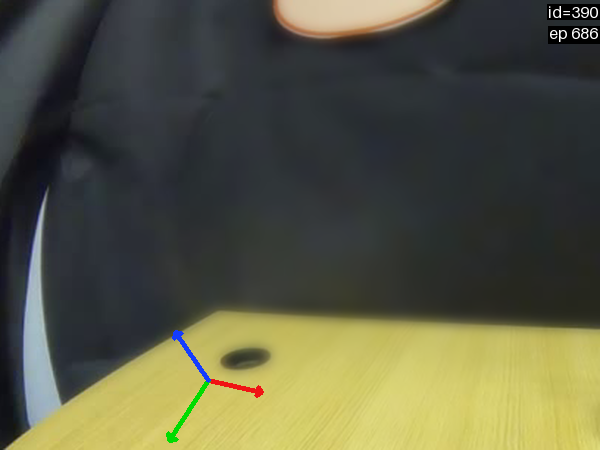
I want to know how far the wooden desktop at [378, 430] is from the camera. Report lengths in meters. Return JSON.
{"value_m": 0.363}
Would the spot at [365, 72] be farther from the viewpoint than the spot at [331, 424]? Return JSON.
{"value": true}
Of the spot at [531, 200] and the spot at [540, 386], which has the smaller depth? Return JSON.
{"value": "spot at [540, 386]"}
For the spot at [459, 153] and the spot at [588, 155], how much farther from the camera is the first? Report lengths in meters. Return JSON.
{"value_m": 0.068}
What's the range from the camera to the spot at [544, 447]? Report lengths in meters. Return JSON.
{"value_m": 0.282}
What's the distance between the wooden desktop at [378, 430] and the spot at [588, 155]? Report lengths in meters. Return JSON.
{"value_m": 0.383}
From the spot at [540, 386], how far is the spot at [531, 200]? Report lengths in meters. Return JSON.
{"value_m": 0.233}
